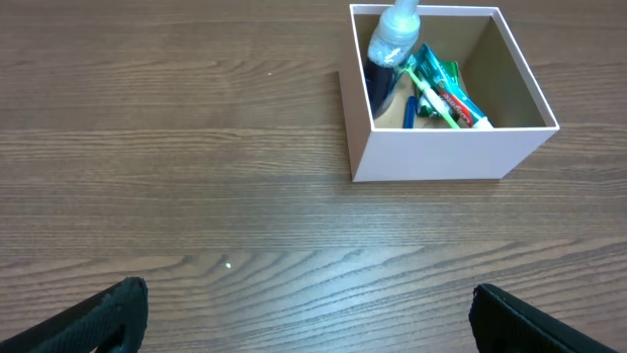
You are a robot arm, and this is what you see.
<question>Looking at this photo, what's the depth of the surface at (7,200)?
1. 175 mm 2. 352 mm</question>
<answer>2.</answer>
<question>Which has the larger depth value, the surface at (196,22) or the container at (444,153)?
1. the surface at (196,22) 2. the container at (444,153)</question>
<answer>1.</answer>
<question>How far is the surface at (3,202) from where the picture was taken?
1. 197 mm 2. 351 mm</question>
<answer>2.</answer>
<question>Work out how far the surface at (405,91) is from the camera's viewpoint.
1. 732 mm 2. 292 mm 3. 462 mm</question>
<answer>3.</answer>
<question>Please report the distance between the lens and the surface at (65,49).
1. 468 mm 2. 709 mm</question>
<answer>1.</answer>
